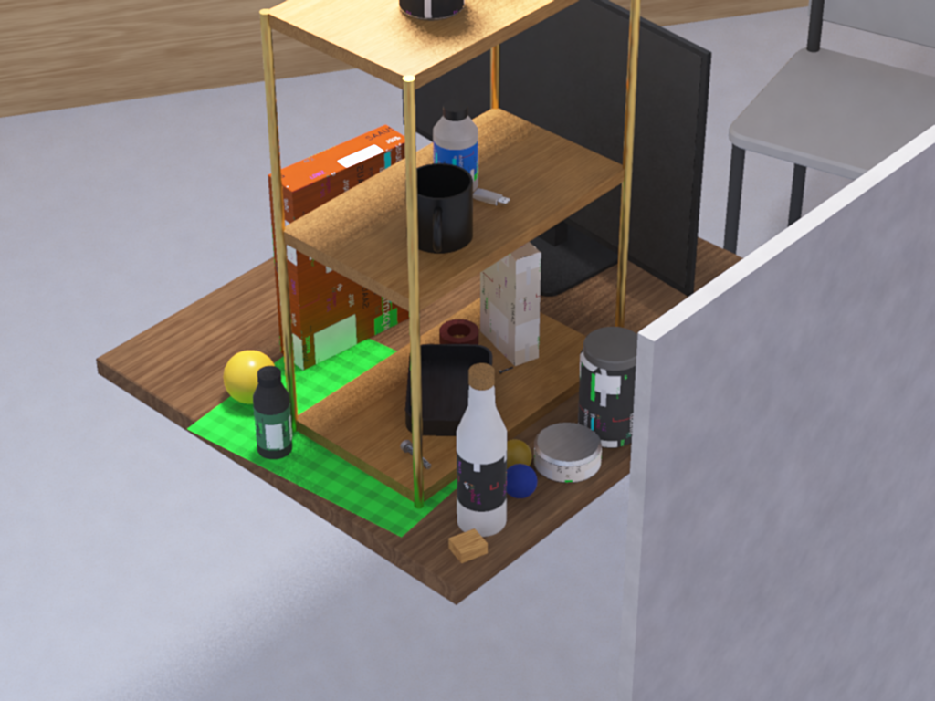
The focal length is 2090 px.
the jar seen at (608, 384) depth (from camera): 2.60 m
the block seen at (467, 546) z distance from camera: 2.50 m
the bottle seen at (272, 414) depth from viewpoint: 2.61 m
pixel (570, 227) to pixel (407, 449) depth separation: 0.43 m
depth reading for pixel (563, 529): 3.89 m
